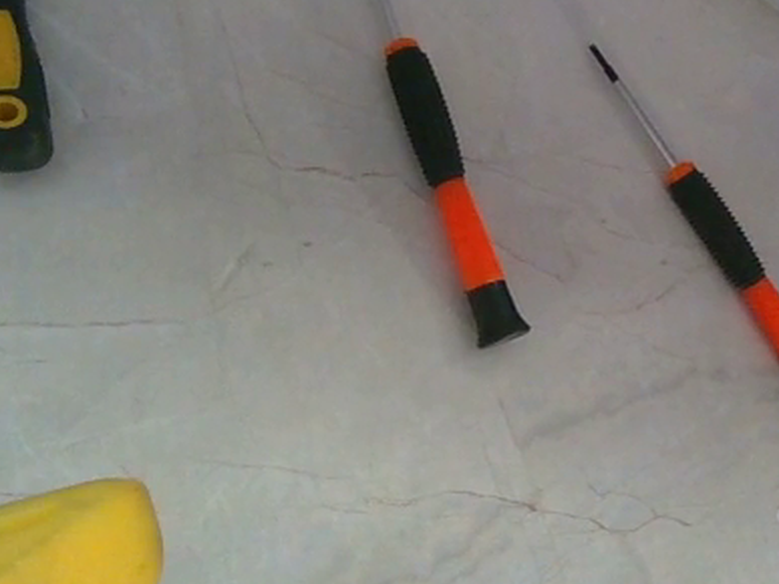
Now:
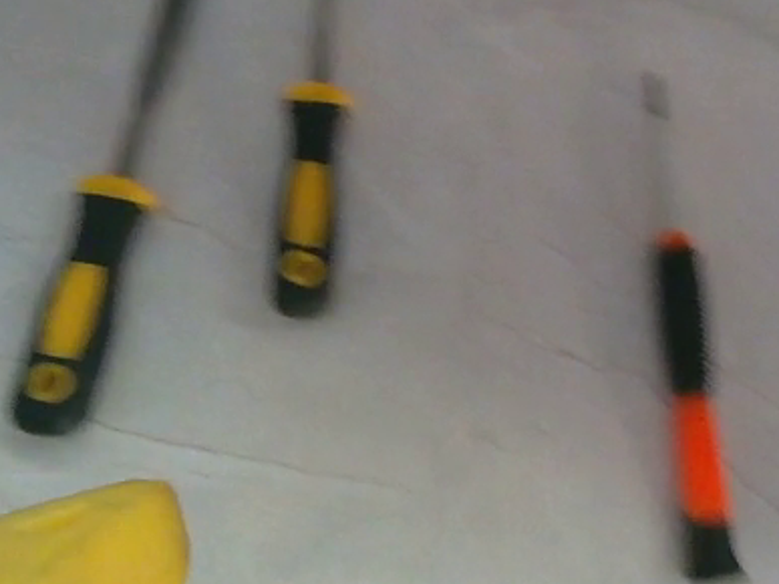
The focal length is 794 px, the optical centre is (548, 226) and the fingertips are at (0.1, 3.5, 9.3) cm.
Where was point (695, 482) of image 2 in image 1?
[465, 258]
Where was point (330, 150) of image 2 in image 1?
out of view
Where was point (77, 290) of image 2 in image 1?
out of view
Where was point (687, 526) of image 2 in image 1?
[468, 304]
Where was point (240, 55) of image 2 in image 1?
out of view
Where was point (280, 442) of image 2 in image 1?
[26, 302]
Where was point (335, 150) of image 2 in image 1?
out of view
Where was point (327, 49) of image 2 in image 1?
out of view
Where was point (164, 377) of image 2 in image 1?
out of view
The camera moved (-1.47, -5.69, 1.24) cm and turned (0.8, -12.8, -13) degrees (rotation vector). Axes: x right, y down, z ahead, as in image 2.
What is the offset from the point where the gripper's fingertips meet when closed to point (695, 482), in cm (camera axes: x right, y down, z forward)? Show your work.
Match in image 1: (465, 258)
Lens distortion: small
Corrected for the turn = (465, 258) rotated by (-0.8, 12.8, 13) degrees = (635, 270)
Shift in y = 270 − 482 = -212 px
Pixels from centre = 270 − 226 = 44 px
Depth = (focal length × move down − pixels from centre × move ahead) ÷ shift = (794 × (-5.69) − 44 × 1.24) ÷ (-212) = (-4517.86 − 54.56) ÷ (-212) = -4572.42 ÷ (-212) = 21.6 cm
Right of the camera = (x − centre x) × depth ÷ focal length = (695 − 548) × 21.6 ÷ 794 = 4.0 cm
Down from the camera = (y − centre y) × depth ÷ focal length = (482 − 226) × 21.6 ÷ 794 = 7.0 cm
Offset = (right, down, depth) − fingertips = (4.0, 7.0, 21.6) − (0.1, 3.5, 9.3) = (3.9, 3.5, 12.3) cm
Would the fingertips close on that exact spot? no
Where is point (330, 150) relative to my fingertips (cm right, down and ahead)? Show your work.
Match in image 1: out of view, so can't triangulate
Depth by eye ≈ 20.5 cm
Right of the camera = (x − centre x) × depth ÷ focal length = (330 − 548) × 20.5 ÷ 794 = -5.6 cm
Down from the camera = (y − centre y) × depth ÷ focal length = (150 − 226) × 20.5 ÷ 794 = -2.0 cm
Offset = (right, down, depth) − fingertips = (-5.6, -2.0, 20.5) − (0.1, 3.5, 9.3) = (-5.7, -5.5, 11.2) cm
Would the fingertips close on that exact spot? no
